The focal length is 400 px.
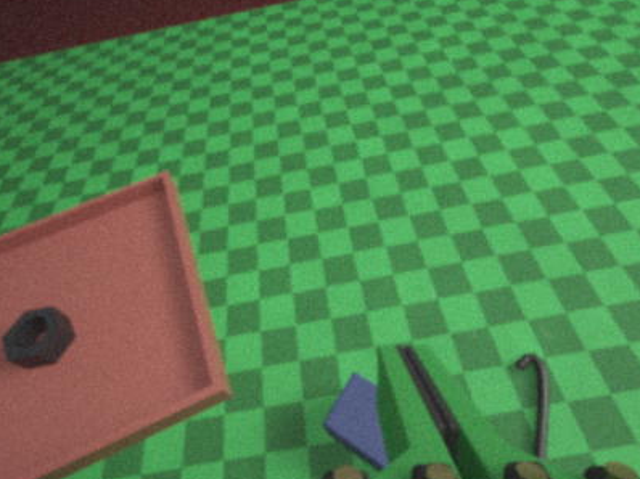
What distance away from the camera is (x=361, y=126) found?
0.408m

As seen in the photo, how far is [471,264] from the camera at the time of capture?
30.1cm

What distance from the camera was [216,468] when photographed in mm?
249

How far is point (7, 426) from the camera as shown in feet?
0.915

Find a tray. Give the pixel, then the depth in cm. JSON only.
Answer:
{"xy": [50, 410], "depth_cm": 28.1}

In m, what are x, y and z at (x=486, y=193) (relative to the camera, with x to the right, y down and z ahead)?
(0.142, -0.040, 0.336)

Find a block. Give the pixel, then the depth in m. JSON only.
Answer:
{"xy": [357, 421], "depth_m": 0.216}

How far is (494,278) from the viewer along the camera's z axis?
0.292 m

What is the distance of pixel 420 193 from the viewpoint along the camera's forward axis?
346 mm

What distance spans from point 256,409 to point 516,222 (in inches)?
9.43

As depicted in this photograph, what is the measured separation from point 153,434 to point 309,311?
5.08 inches

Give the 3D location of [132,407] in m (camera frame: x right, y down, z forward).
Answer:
(-0.126, 0.113, 0.274)

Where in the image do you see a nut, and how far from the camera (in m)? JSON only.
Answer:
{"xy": [31, 331], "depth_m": 0.309}

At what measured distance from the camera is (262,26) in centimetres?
56.3

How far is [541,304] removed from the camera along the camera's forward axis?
0.906 feet
